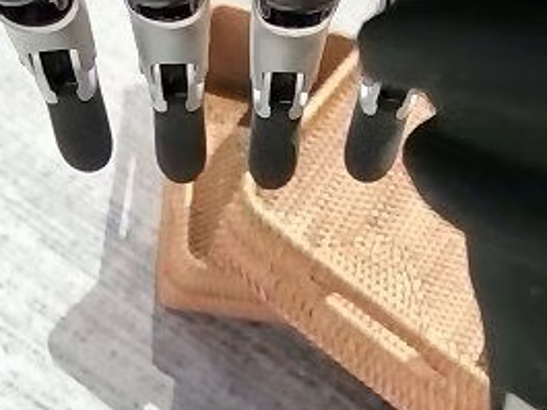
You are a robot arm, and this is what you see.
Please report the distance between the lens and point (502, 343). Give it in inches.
2.8 in
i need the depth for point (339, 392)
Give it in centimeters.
61.8 cm
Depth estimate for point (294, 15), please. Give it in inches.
5.8 in
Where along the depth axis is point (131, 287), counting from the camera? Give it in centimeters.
59.4 cm
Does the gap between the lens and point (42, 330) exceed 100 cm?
No
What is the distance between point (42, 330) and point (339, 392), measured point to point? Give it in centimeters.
28.8 cm
